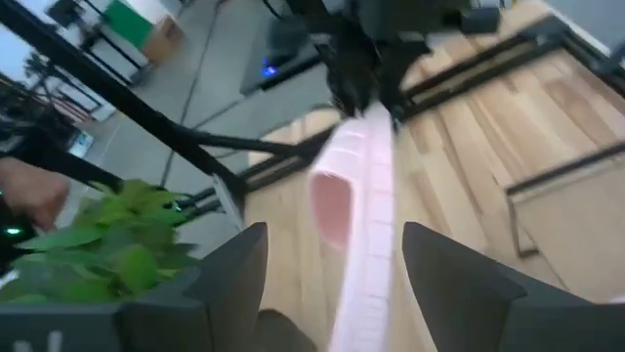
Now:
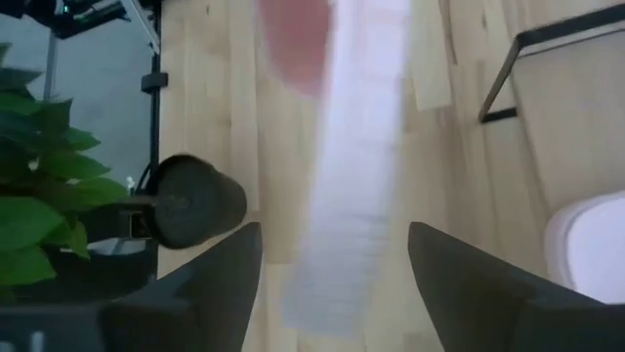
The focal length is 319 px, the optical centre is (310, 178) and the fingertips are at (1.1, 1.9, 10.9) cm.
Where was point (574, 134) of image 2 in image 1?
[584, 256]
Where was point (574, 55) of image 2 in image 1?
[560, 198]
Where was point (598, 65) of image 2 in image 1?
[578, 203]
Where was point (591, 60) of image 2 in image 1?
[571, 200]
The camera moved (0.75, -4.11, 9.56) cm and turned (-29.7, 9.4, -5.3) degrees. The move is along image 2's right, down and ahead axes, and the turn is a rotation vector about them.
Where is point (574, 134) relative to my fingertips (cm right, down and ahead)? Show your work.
In image 1: (584, 256)
Lens distortion: small
Corrected for the turn = (584, 256) rotated by (29.7, -9.4, 5.3) degrees = (502, 108)
Parallax in x = 502 − 574 = -72 px
Pixels from centre = 502 − 310 = 192 px
Depth = (focal length × move right − pixels from centre × move ahead) / parallax = (319 × 0.75 − 192 × 9.56) / (-72) = (239.25 − 1835.52) / (-72) = -1596.27 / (-72) = 22.2 cm
Right of the camera ≈ 18.7 cm
Down from the camera ≈ -3.1 cm
Offset = (right, down, depth) − fingertips = (18.7, -3.1, 22.2) − (1.1, 1.9, 10.9) = (17.6, -5.0, 11.3) cm
Would the fingertips close on that exact spot? no
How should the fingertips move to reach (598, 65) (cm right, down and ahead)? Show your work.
In image 1: (578, 203)
Lens distortion: small
Corrected for the turn = (578, 203) rotated by (29.7, -9.4, 5.3) degrees = (519, 58)
Parallax in x = 519 − 598 = -79 px
Pixels from centre = 519 − 310 = 209 px
Depth = (focal length × move right − pixels from centre × move ahead) / parallax = (319 × 0.75 − 209 × 9.56) / (-79) = (239.25 − 1998.04) / (-79) = -1758.79 / (-79) = 22.3 cm
Right of the camera ≈ 20.4 cm
Down from the camera ≈ -8.0 cm
Offset = (right, down, depth) − fingertips = (20.4, -8.0, 22.3) − (1.1, 1.9, 10.9) = (19.3, -9.9, 11.4) cm
Would the fingertips close on that exact spot? no
